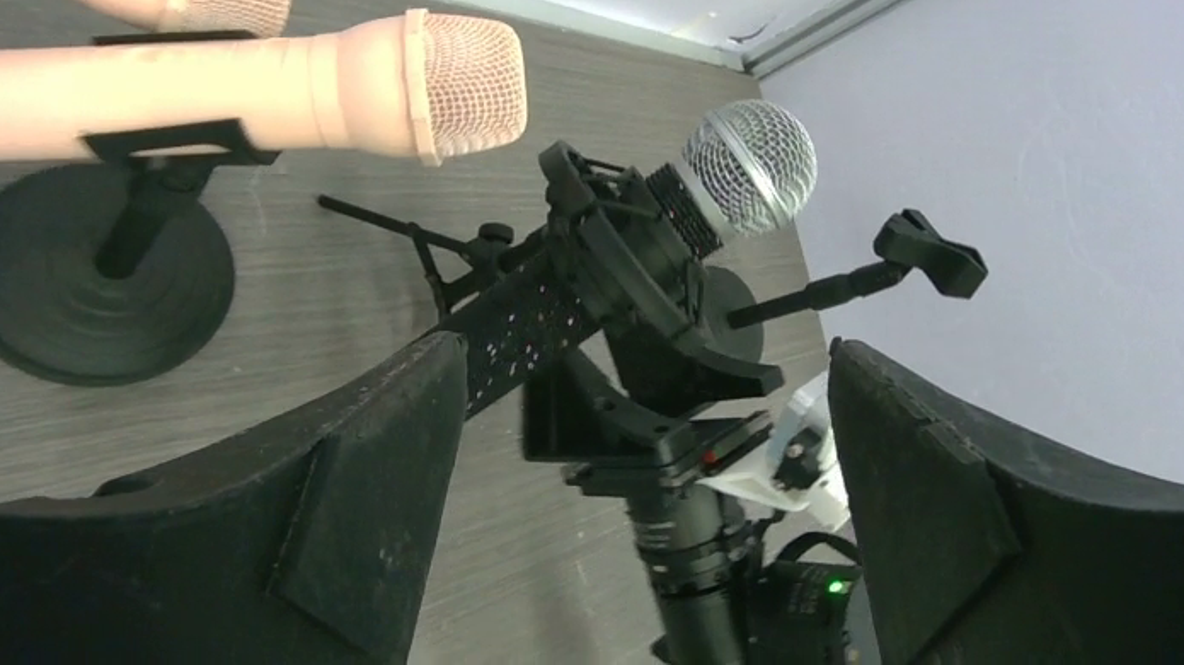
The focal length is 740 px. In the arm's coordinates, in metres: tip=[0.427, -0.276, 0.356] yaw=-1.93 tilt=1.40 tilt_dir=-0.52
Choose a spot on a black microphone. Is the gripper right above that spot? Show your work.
Black microphone: at (634, 225)
Where the gripper would land: (191, 512)
Error right in the picture ≈ 0.057 m
Error up in the picture ≈ 0.078 m
Picture right, in the arm's axes = (cos(yaw), sin(yaw)) = (cos(-1.93), sin(-1.93)) = (-0.352, -0.936)
Picture up, in the arm's axes = (-sin(yaw), cos(yaw)) = (0.936, -0.352)
Move = error right × picture right + error up × picture up = 0.057 × (-0.352, -0.936) + 0.078 × (0.936, -0.352) = (0.053, -0.081) m
New position = tip + move = (0.427, -0.276) + (0.053, -0.081) = (0.480, -0.357) m
Length of the move = √(0.053² + (-0.081)²) = 0.097 m
Lined up (within 0.02 m)? 0.097 ≥ 0.02, so no
